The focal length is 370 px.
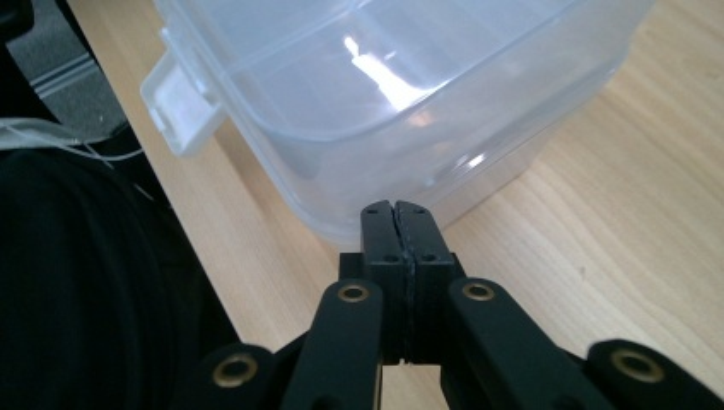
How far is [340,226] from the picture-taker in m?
0.17

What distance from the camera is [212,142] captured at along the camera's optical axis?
1.031 feet

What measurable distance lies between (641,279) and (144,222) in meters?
0.38

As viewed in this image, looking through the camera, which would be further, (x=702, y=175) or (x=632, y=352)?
(x=702, y=175)

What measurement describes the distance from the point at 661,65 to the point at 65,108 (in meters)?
1.42

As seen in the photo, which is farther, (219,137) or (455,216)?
(219,137)

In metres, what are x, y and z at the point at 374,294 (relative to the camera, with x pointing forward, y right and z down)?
(0.072, 0.003, 0.017)

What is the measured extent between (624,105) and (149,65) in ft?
1.38

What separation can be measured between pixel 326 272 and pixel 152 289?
0.456 feet

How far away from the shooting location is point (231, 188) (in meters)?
0.30

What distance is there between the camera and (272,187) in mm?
294

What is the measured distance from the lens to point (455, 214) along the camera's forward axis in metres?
0.26

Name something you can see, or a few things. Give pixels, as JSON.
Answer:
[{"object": "box", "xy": [385, 94]}]

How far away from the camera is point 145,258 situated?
0.29m

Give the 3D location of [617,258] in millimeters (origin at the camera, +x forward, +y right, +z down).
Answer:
(252, 176, 36)

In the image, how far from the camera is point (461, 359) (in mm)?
68

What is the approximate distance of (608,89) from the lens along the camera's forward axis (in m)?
0.30
